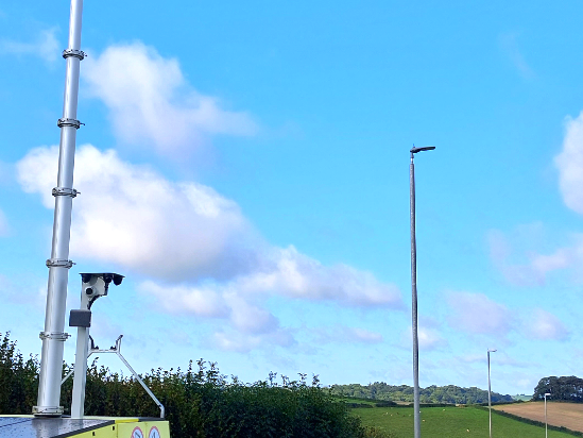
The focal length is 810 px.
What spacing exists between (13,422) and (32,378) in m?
9.74

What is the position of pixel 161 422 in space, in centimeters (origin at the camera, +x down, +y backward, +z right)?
(259, -1029, -166)

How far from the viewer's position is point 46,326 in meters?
10.7

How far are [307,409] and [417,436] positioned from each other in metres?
4.69

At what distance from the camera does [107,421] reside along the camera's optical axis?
8.84 metres

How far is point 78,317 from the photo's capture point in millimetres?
9771

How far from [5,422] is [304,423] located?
15.9 meters

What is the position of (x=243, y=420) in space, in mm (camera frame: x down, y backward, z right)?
(5181, -21021, -1267)

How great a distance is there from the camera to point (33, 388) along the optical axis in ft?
58.8

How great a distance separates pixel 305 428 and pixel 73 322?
15.1 metres

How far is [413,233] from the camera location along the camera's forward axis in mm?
29006

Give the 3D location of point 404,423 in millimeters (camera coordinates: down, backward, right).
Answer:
(19189, -78000, 10390)

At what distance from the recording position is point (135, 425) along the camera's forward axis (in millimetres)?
9360

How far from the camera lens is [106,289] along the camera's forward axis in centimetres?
1015

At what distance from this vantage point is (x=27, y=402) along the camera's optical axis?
58.3 feet

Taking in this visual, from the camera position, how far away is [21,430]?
26.2 feet
